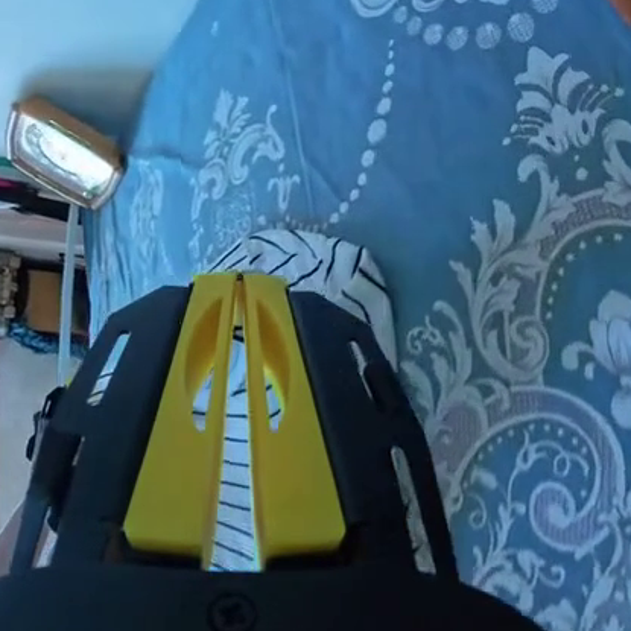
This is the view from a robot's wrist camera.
Input: distance camera the spot at pixel (563, 215)
Output: It's about 0.279 meters away.
Input: Determine whether the spot at pixel (9, 455) is positioned at a distance of less than 9 meters from the camera. Return a boolean.
Output: True
Input: Tell me which of the spot at pixel (456, 40) and the spot at pixel (604, 133) is more distant from the lens.
Output: The spot at pixel (456, 40) is deeper.
Input: Please report the distance between the lens and the spot at pixel (479, 526).
Output: That's 0.316 meters.
Input: Tell me how far into the scene the spot at pixel (548, 108) sits, measured from the camera.
Output: It's 0.287 meters away.
Input: Please report the distance between the lens and the spot at pixel (589, 330).
Output: Estimated at 0.266 meters.
